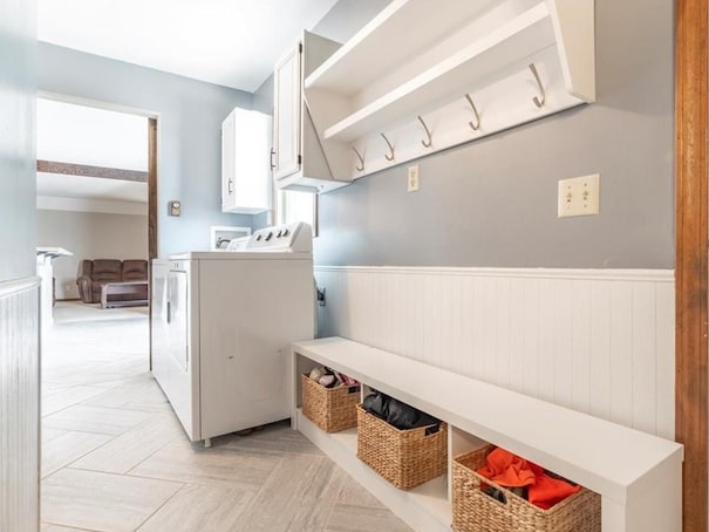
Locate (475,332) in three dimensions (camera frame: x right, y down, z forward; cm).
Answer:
(46, 25, 148)

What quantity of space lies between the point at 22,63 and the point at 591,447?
1536 millimetres

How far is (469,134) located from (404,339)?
0.94 meters

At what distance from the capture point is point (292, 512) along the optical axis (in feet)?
4.39

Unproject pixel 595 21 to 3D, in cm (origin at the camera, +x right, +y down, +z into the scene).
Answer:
(69, -70, 111)

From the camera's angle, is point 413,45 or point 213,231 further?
point 213,231

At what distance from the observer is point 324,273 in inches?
97.8

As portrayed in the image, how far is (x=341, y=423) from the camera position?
173cm

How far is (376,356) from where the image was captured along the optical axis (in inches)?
71.0

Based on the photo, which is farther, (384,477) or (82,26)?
(82,26)

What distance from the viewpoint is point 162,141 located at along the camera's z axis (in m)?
3.11

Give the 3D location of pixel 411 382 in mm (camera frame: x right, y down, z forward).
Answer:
(210, 429, 1403)

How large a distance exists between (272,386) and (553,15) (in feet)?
6.09

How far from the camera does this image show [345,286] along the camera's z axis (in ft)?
7.43

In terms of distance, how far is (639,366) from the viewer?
40.6 inches

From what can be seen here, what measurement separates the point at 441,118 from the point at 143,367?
3042 mm

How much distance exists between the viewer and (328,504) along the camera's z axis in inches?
54.5

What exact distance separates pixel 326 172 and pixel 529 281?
1272 millimetres

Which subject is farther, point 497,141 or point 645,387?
point 497,141

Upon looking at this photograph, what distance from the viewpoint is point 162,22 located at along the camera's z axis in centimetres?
254

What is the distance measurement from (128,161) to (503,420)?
7114mm

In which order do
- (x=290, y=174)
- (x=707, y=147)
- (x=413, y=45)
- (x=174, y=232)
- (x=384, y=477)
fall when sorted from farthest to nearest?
(x=174, y=232) > (x=290, y=174) > (x=413, y=45) > (x=384, y=477) > (x=707, y=147)

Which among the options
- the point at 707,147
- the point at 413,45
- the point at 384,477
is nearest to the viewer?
the point at 707,147
